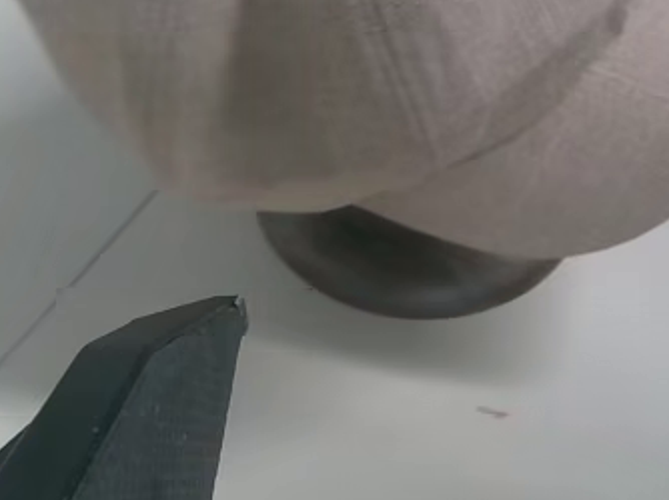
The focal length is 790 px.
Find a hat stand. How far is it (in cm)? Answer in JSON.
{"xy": [357, 257], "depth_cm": 35.3}
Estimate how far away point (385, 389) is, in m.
0.328
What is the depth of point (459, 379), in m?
0.333
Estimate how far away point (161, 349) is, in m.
0.077
